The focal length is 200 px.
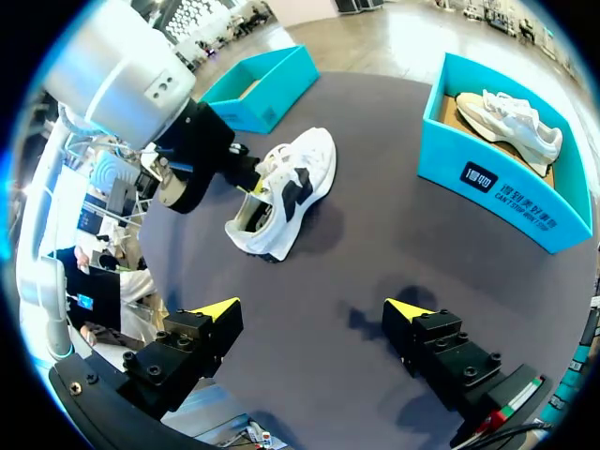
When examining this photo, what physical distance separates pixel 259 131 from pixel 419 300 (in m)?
0.58

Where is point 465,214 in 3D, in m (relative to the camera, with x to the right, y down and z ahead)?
(0.268, -0.029, 0.271)

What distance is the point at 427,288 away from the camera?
26.8 centimetres

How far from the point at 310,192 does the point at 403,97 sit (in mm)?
368

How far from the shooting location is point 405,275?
0.29 meters

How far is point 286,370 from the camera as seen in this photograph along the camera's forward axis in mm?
306

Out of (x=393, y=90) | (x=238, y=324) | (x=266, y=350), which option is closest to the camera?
(x=238, y=324)

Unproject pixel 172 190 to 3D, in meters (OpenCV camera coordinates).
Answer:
(-0.153, -0.043, 0.172)

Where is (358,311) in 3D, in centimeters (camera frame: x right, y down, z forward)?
(7.4, 13.3, 29.8)

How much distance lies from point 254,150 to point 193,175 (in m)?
0.38

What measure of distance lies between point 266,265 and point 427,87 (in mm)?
620

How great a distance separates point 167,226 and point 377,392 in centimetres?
80.2

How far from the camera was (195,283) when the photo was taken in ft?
1.48

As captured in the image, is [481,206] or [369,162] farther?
[369,162]

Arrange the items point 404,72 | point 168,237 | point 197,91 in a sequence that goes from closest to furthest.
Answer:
point 168,237, point 404,72, point 197,91

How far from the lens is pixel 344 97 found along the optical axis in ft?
1.48

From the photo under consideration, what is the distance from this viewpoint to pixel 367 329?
0.931ft

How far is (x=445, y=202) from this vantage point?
0.29 metres

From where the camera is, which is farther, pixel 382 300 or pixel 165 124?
pixel 382 300

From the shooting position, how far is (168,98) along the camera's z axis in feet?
0.33

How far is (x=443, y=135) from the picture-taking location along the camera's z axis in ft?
0.65

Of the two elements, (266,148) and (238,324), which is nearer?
(238,324)

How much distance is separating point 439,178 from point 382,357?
1.048 ft
